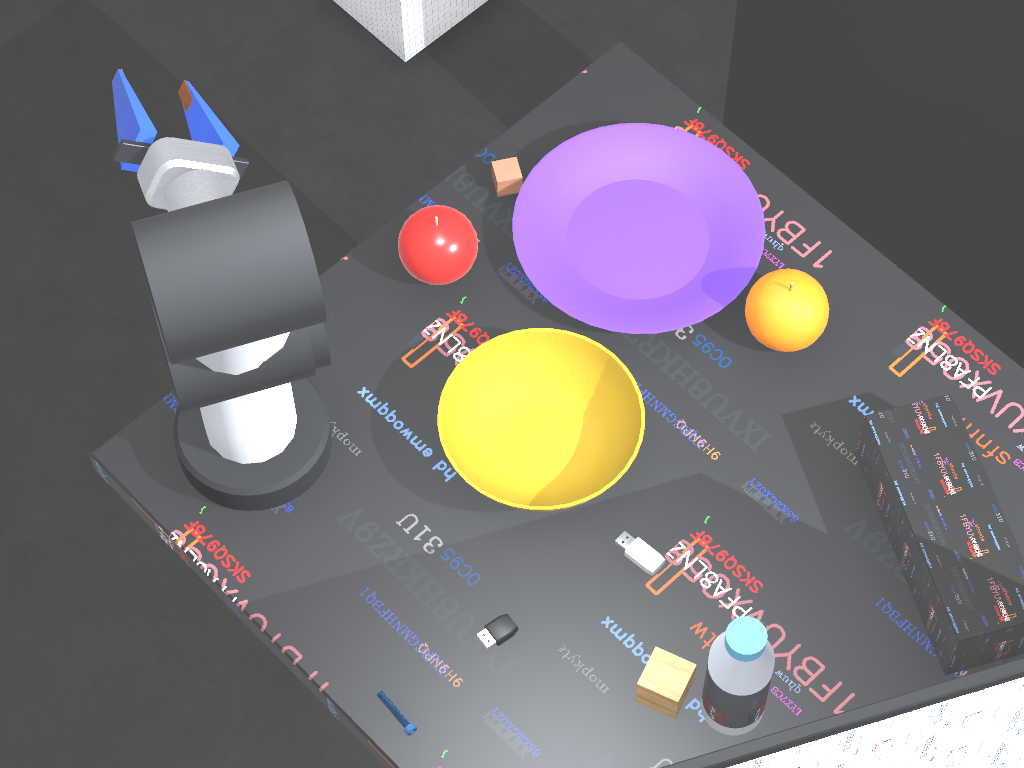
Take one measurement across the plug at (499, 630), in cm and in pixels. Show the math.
Physical size: about 3.0 cm
Opposite edges: (481, 642), (513, 621)
Size in pixels = sqrt((513 - 481)^2 + (642 - 621)^2) = 38 px
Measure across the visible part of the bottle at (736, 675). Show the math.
Physical size: about 4.7 cm
Opposite edges: (706, 669), (770, 682)
Size in pixels = sqrt((770 - 706)^2 + (682 - 669)^2) = 65 px
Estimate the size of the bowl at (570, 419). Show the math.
Physical size: about 16.5 cm
Opposite edges: (438, 419), (644, 419)
Size in pixels = 644 - 438 = 206 px
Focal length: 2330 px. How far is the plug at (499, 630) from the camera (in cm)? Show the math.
Depth = focal length * physical size / size in pixels = 2330 * 3.0 / 38 = 183.9 cm
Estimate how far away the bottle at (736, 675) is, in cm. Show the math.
Depth = focal length * physical size / size in pixels = 2330 * 4.7 / 65 = 168.5 cm
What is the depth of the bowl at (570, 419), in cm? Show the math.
Depth = focal length * physical size / size in pixels = 2330 * 16.5 / 206 = 186.6 cm
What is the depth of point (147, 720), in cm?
250.9
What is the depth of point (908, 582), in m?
1.84
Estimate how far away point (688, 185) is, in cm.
202.3
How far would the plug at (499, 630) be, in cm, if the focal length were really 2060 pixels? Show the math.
Depth = focal length * physical size / size in pixels = 2060 * 3.0 / 38 = 162.6 cm
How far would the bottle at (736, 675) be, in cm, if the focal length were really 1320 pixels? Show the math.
Depth = focal length * physical size / size in pixels = 1320 * 4.7 / 65 = 95.4 cm
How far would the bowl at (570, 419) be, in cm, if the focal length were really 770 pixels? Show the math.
Depth = focal length * physical size / size in pixels = 770 * 16.5 / 206 = 61.7 cm
